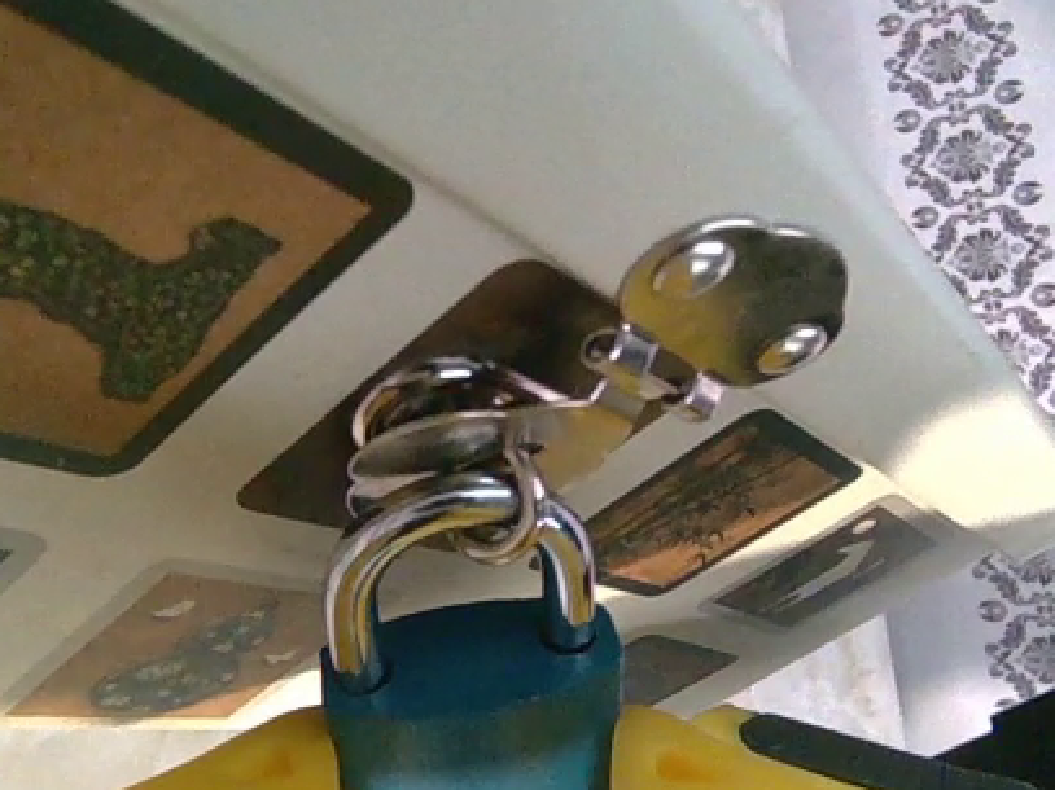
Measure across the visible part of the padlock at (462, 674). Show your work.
True span ≈ 2.4 cm
Edges: (325, 684), (620, 663)
Span in pixels = √((620 - 325)² + (684 - 663)²) = 296 px
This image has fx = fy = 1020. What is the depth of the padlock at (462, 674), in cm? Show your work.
Distance from the camera = focal length · true span / span in pixels = 1020 · 2.4 / 296 = 8.3 cm
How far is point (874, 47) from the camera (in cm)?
61.9
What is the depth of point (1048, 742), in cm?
14.0
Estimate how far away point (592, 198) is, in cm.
6.1
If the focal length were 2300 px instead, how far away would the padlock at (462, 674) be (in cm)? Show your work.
Distance from the camera = focal length · true span / span in pixels = 2300 · 2.4 / 296 = 18.6 cm
